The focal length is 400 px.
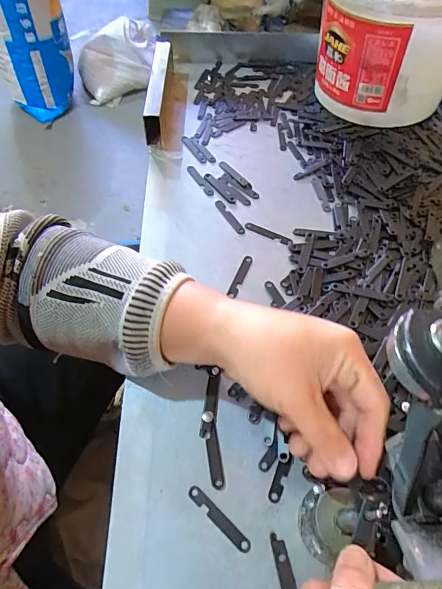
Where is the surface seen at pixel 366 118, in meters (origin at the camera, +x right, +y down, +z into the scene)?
(0.179, -0.217, 0.499)

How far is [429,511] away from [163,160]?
42.1cm

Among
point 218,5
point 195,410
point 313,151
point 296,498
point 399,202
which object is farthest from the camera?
point 218,5

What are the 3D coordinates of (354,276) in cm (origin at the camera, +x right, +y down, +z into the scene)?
(12.4, -1.7, 37.7)

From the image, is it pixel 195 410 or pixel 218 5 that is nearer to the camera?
pixel 195 410

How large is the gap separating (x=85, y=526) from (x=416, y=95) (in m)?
0.67

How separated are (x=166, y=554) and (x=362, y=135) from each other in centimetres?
47.8

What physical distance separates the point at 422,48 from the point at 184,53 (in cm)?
33.6

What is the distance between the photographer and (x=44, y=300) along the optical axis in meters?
0.30

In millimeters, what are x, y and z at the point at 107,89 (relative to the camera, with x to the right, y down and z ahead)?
(-515, -930, 1834)

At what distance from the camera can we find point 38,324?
0.999ft

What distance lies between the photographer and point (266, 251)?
1.313 feet

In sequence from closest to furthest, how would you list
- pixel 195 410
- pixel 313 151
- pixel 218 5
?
pixel 195 410, pixel 313 151, pixel 218 5

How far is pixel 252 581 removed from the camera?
25.1cm

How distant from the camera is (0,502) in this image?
0.31 metres

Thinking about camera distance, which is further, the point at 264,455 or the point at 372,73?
the point at 372,73

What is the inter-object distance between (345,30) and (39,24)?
5.239 feet

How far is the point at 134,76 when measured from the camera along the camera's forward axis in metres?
1.84

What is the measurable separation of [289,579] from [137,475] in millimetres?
117

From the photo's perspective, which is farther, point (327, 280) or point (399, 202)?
point (399, 202)

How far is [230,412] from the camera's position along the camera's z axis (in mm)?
309

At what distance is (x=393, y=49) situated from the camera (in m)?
0.42

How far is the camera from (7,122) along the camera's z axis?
1.80 metres
